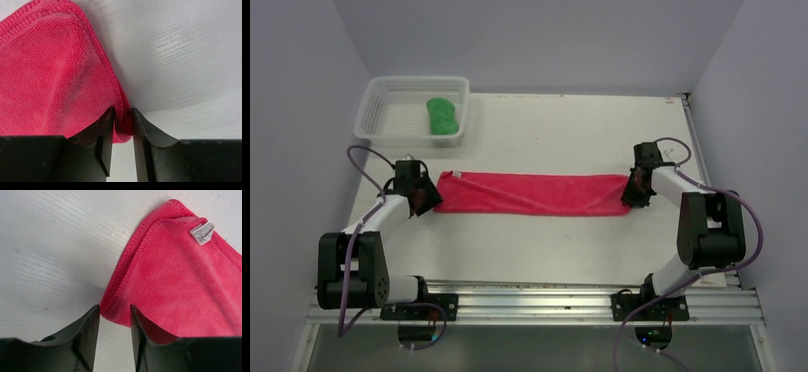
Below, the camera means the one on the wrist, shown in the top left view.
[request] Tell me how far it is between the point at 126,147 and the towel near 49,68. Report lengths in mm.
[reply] About 124 millimetres, straight-line.
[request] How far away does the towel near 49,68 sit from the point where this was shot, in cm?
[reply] It's 13.0 centimetres away.
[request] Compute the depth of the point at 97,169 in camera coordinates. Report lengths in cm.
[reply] Its depth is about 6.6 centimetres.
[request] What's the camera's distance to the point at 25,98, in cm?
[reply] Its depth is about 14.9 centimetres.
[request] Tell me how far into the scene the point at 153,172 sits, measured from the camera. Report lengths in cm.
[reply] I'd say 6.0 centimetres.
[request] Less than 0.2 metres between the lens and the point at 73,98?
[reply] yes
